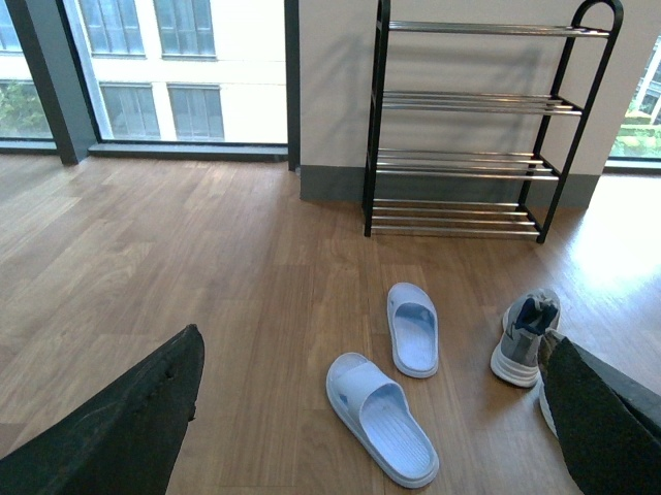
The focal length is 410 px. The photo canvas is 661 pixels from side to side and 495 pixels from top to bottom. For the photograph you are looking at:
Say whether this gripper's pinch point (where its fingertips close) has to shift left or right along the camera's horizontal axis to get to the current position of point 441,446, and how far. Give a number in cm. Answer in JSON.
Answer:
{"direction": "right", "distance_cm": 15.9}

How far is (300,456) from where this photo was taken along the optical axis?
606mm

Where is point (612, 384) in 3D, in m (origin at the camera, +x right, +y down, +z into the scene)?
(0.054, 0.025, 0.077)

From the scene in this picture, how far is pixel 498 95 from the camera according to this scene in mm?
1108

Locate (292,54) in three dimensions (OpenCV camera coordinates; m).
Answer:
(-0.127, -0.681, 1.404)

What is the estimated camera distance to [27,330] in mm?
814

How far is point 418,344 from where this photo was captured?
769 millimetres

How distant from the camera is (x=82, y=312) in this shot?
0.860m

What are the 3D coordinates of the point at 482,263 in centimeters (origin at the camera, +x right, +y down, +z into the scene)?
(37.8, 2.6, 101.7)

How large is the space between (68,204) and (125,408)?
1481 mm

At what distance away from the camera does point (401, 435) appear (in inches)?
23.83

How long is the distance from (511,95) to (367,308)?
72.5cm

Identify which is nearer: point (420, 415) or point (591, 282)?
point (420, 415)

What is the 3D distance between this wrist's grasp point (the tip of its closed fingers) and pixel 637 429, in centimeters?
5.5

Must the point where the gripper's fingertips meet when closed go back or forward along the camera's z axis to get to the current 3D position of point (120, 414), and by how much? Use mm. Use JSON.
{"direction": "back", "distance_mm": 33}

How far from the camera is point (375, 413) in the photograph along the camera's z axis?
2.066ft

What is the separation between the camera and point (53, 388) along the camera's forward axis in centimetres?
69.1

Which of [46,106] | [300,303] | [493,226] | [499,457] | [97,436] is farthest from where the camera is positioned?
[46,106]

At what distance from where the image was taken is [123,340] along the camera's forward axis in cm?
78.9

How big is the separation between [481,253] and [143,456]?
3.504ft

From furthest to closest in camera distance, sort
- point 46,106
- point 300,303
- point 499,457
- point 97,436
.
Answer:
1. point 46,106
2. point 300,303
3. point 499,457
4. point 97,436

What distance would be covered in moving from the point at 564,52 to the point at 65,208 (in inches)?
59.13

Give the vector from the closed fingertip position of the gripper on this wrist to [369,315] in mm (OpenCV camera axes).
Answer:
(73, 108, 758)

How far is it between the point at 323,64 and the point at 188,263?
63.3 centimetres

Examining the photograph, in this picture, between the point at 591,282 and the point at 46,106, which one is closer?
the point at 591,282

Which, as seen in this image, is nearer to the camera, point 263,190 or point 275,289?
point 275,289

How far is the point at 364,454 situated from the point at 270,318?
338 mm
